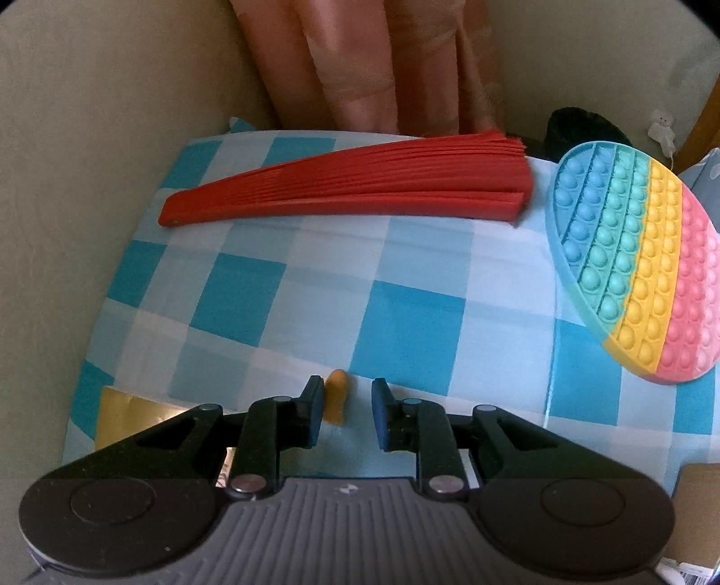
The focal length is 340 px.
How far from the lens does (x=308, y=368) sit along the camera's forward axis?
0.180 m

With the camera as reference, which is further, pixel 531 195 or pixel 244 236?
pixel 244 236

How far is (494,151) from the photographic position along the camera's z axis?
0.593 feet

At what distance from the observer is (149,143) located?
0.234 metres

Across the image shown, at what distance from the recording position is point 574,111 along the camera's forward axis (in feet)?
1.952

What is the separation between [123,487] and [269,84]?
0.432 meters

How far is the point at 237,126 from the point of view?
0.309 meters

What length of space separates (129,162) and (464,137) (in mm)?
265

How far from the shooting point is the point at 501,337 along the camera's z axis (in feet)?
0.553

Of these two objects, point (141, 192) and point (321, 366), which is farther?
point (141, 192)

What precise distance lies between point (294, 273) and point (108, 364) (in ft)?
0.535

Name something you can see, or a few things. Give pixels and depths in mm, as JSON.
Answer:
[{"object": "small orange foam earplug", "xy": [336, 396], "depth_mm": 164}, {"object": "red folded fan", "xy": [360, 189], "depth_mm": 199}, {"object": "blue-checked worktop", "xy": [405, 288], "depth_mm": 187}]

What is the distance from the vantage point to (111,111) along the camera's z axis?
182mm

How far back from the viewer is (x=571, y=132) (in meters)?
0.593

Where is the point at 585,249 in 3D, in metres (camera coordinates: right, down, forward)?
(0.144, -0.037, 0.168)

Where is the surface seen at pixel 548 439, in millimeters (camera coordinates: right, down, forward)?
(53, 35, 74)

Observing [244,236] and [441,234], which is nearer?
[441,234]

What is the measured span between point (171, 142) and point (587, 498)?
36.4 cm
